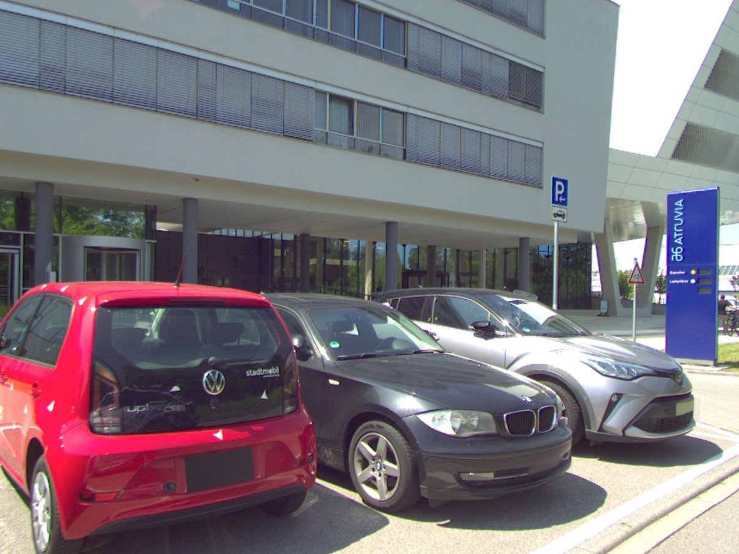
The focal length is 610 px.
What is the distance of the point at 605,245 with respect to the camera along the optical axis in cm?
4575

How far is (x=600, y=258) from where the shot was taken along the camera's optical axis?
46.2 meters

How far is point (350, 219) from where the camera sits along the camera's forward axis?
23.6 metres

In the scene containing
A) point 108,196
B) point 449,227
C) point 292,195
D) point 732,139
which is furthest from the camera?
point 732,139

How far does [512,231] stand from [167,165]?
16460mm

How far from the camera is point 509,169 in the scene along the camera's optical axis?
2679cm

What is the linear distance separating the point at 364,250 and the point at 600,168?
1283cm

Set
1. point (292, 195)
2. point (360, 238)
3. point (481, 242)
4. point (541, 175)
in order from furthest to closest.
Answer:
point (481, 242) → point (360, 238) → point (541, 175) → point (292, 195)

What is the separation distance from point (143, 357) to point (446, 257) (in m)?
43.3

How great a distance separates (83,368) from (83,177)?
578 inches

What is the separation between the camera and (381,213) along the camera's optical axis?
22841 millimetres

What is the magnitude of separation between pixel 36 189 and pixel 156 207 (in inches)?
201

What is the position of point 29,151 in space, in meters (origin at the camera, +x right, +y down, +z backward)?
(-8.40, -3.02, -14.41)

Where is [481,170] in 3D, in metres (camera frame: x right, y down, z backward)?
(4.49, -4.15, -25.68)

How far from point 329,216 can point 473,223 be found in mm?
6726

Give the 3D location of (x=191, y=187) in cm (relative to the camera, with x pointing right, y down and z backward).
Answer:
(-531, -258, -1787)

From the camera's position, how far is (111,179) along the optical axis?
53.6 ft

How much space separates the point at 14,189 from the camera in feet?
53.8

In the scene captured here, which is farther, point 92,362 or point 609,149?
point 609,149

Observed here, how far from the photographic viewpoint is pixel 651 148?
38794 millimetres

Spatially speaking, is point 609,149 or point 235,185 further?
point 609,149

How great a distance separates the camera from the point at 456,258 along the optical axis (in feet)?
186

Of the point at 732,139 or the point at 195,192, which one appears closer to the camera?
the point at 195,192
